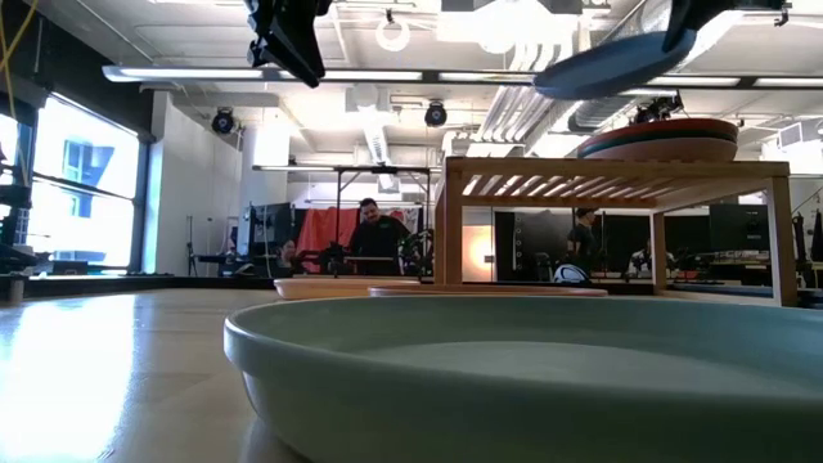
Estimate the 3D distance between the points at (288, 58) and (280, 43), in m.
0.022
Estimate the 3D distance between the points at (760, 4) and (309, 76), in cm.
55.4
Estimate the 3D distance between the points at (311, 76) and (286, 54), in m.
0.039
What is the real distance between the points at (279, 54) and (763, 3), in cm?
58.6
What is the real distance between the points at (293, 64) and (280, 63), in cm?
1.7
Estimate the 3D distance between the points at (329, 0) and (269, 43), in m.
0.098
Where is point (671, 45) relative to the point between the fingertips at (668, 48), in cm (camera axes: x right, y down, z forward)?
0.0, 0.1, -0.9
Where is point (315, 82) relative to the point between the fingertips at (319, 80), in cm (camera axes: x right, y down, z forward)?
-0.7, 0.0, 0.8
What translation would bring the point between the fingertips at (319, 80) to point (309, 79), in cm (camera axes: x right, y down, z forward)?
-1.4, -0.3, 0.5
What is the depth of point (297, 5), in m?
0.468
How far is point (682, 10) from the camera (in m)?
0.528
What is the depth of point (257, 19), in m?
0.497
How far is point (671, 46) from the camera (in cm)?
55.2
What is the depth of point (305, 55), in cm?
48.9
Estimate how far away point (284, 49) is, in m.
0.518
